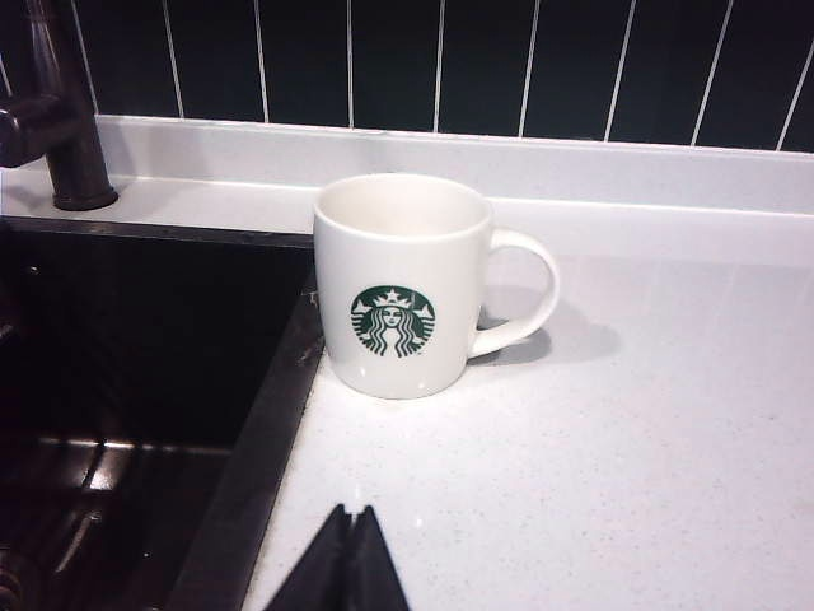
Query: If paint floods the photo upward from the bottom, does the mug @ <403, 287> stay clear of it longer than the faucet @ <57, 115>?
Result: no
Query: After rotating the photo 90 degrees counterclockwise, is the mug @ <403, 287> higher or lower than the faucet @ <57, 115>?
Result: higher
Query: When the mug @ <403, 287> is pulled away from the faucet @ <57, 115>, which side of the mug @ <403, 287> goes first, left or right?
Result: right
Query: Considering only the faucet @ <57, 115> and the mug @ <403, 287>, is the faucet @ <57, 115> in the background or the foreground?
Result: the background
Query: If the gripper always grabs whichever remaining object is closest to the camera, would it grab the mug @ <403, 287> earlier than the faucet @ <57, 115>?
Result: yes
